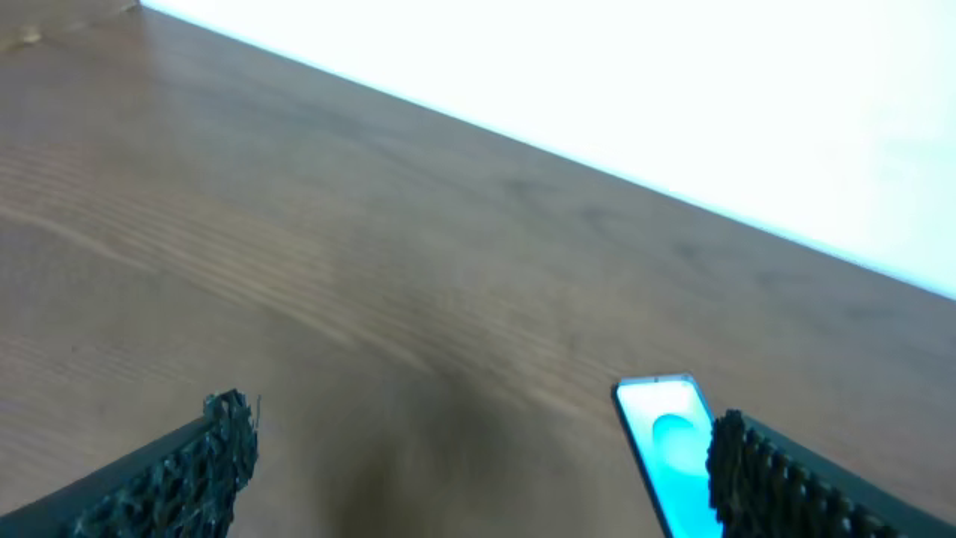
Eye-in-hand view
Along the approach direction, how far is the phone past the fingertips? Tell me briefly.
217mm along the approach axis.
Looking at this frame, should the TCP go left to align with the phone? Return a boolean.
false
